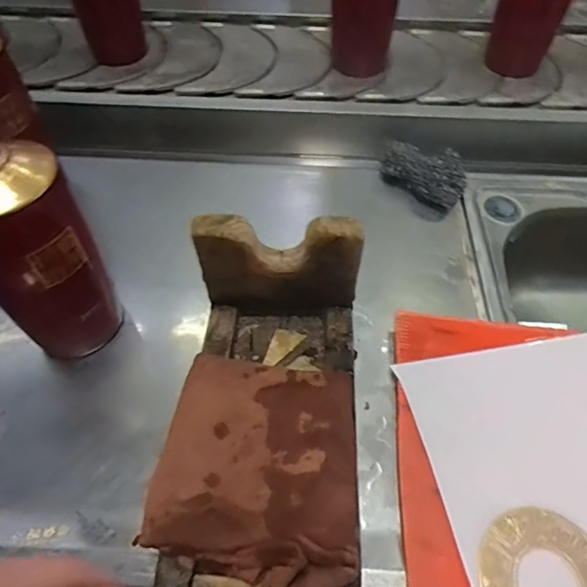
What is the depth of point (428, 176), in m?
0.534
